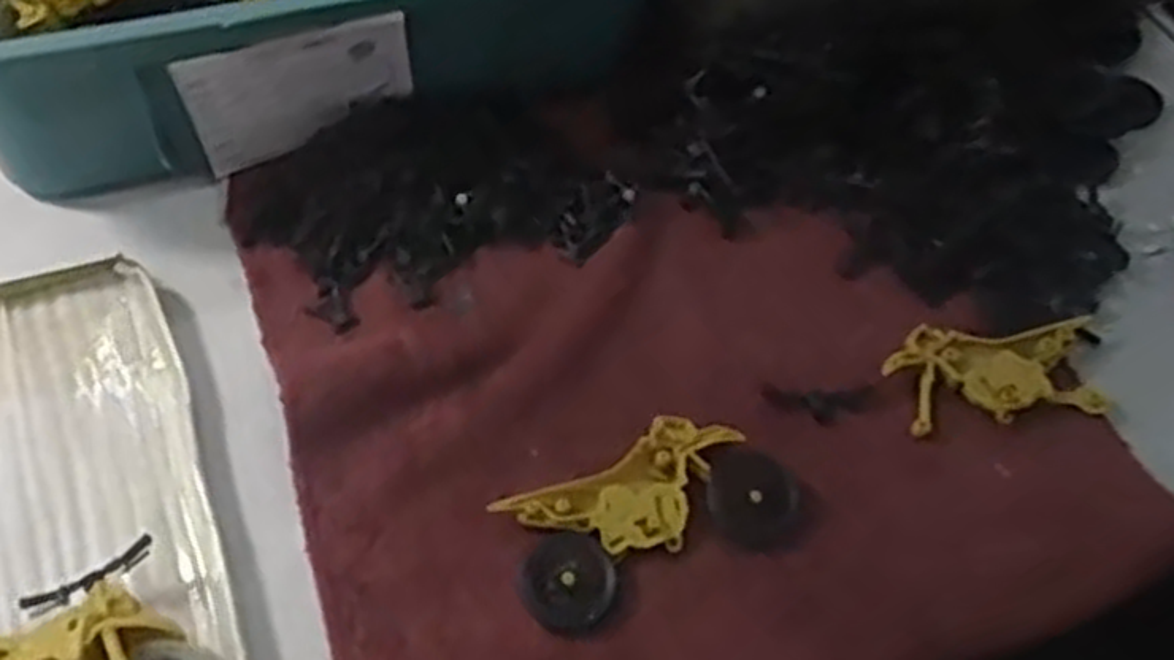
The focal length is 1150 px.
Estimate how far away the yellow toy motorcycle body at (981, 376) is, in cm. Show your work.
Edges: (880, 367), (1076, 341)
Real size ≈ 9.0 cm
Size in pixels = √((1076 - 880)² + (367 - 341)²) = 198 px
Distance from the camera = focal length · real size / size in pixels = 1150 · 9.0 / 198 = 52.3 cm
